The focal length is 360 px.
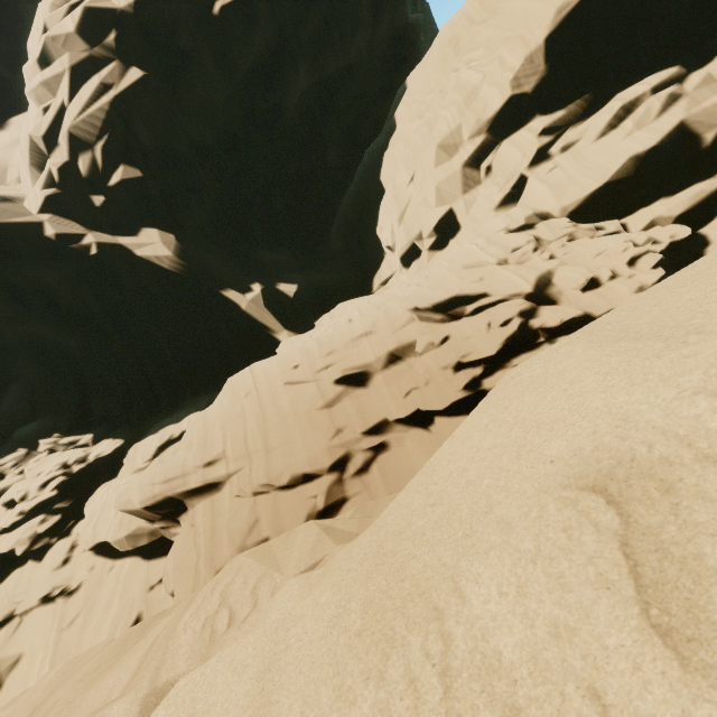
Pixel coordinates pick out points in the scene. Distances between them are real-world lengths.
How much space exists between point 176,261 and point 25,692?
1685cm

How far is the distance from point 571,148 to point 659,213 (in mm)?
3666

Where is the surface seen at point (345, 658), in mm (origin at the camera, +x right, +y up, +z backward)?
(-28, -648, -775)

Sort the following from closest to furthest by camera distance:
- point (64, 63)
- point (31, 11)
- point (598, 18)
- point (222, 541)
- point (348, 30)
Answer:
1. point (222, 541)
2. point (598, 18)
3. point (64, 63)
4. point (348, 30)
5. point (31, 11)

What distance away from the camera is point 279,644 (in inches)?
38.9

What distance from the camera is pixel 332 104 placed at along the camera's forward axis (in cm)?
2475

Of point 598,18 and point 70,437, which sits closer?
point 598,18

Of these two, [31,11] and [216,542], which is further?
[31,11]

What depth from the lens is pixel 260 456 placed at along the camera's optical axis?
38.6 ft

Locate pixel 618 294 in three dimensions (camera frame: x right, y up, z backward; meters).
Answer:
(6.81, 1.68, -9.38)

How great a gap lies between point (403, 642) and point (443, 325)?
10.7 meters

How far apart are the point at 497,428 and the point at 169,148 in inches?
1044

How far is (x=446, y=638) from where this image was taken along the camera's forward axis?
64 cm

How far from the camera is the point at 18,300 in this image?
18.7 meters

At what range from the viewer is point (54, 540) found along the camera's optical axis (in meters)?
14.1

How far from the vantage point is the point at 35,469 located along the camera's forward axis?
16250 millimetres

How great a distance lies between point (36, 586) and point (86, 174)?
1969 centimetres

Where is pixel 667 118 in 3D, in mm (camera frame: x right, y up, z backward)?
(10163, 7913, -11805)

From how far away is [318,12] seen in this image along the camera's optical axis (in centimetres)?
2242

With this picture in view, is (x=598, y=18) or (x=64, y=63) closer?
(x=598, y=18)

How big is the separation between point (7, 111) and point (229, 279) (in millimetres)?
25561

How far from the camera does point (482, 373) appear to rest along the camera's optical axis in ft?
31.9

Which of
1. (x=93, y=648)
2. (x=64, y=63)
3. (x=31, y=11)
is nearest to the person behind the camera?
(x=93, y=648)
